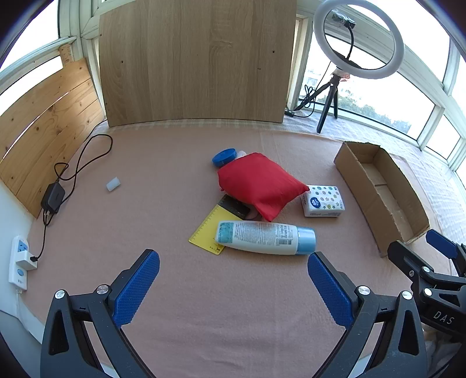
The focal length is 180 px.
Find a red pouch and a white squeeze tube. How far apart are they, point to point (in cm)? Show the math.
Red pouch: pixel (251, 179), depth ≈ 26.4 cm
White squeeze tube: pixel (246, 235), depth ≈ 24.2 cm
Difference in the image plane ≈ 8.0 cm
Depth difference = 26.4 - 24.2 = 2.2 cm
Distance = √(difference in the image plane² + depth difference²) = √(8.0² + 2.2²) = 8.3 cm
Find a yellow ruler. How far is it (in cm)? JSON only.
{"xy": [203, 238], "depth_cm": 26.1}
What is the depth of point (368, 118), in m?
0.585
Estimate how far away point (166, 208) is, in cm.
29.1
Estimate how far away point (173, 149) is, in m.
0.384
